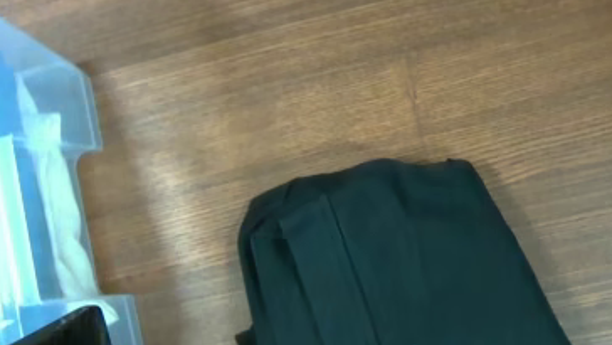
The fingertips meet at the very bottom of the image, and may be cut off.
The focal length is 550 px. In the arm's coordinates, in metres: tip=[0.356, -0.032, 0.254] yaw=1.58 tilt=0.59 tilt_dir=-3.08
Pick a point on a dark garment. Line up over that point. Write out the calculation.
Dark garment: at (384, 265)
Going straight down, the gripper lands at: (400, 258)
Gap right in the picture: about -0.010 m
Gap up in the picture: about -0.004 m
Picture right, in the arm's axes = (cos(yaw), sin(yaw)) = (cos(1.58), sin(1.58)) = (-0.009, 1.000)
Picture up, in the arm's axes = (-sin(yaw), cos(yaw)) = (-1.000, -0.009)
Move = gap right * picture right + gap up * picture up = -0.010 * (-0.009, 1.000) + (-0.004) * (-1.000, -0.009) = (0.004, -0.010) m
Goal = tip + move = (0.356, -0.032) + (0.004, -0.010) = (0.360, -0.042) m
Length of the move = sqrt(0.004^2 + (-0.010)^2) = 0.011 m
Lined up before the move (within 0.02 m)? 0.011 < 0.02, so yes
